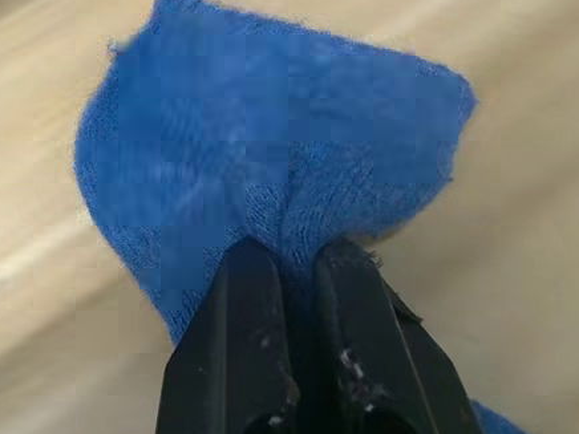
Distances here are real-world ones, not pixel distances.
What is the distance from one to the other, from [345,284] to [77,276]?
6.9 centimetres

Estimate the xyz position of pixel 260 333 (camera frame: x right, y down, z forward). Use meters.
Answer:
(-0.004, 0.014, 0.065)

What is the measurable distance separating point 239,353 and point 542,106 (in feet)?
0.367

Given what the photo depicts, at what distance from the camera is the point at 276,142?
0.310 feet

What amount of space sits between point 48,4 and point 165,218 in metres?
0.096

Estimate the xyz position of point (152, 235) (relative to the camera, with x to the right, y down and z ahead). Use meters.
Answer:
(-0.027, 0.004, 0.100)

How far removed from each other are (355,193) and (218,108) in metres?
0.031

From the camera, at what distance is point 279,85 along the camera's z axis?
10.1cm

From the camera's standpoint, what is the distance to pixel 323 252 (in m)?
0.079

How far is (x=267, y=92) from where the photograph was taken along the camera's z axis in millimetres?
100

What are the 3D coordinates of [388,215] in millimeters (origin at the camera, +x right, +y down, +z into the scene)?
(18, 0, 99)

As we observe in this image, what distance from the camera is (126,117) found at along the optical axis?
11.0 cm

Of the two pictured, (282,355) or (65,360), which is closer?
(282,355)

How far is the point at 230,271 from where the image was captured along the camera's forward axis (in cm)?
7.5

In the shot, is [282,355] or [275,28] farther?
[275,28]

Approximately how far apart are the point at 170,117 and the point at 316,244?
0.043 metres

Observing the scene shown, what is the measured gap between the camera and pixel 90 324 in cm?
11.0

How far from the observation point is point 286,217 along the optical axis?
0.086 meters

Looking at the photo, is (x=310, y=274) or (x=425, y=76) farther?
(x=425, y=76)

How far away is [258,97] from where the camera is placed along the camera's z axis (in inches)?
3.93

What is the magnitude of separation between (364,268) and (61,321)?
70mm
